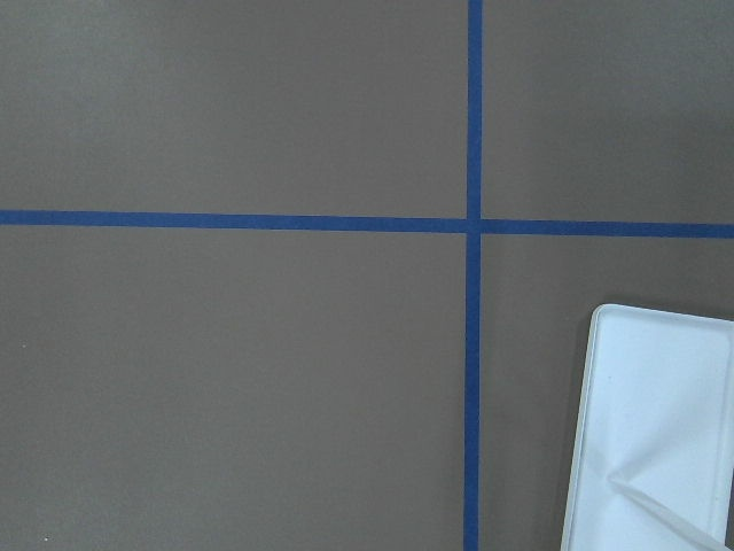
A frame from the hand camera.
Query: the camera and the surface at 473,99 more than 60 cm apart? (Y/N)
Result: N
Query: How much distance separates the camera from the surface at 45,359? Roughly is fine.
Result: That's 36 cm.
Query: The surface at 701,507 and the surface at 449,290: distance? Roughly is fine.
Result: 22 cm or so.
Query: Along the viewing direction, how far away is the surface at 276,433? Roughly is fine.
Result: Looks like 36 cm.
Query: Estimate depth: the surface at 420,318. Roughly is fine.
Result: Close to 37 cm.
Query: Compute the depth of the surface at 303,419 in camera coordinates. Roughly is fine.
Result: 36 cm or so.
